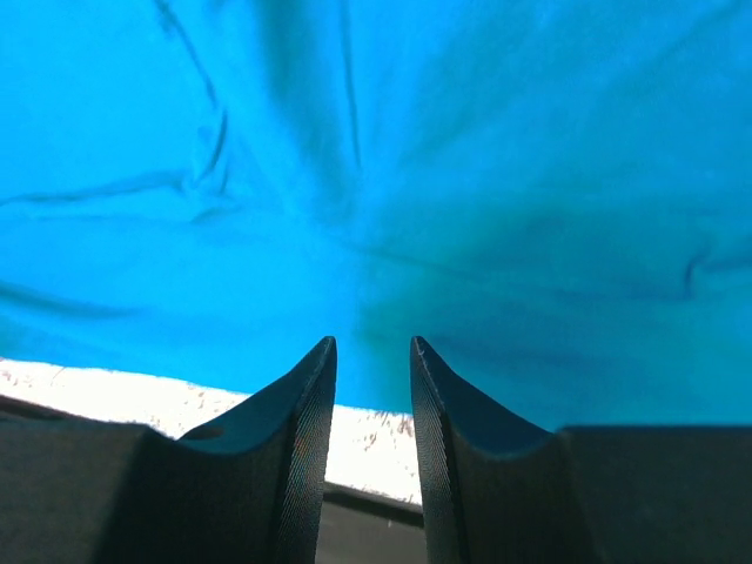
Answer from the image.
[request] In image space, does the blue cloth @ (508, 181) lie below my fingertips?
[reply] No.
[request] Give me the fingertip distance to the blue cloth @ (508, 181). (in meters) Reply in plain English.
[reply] Something like 0.065 meters.
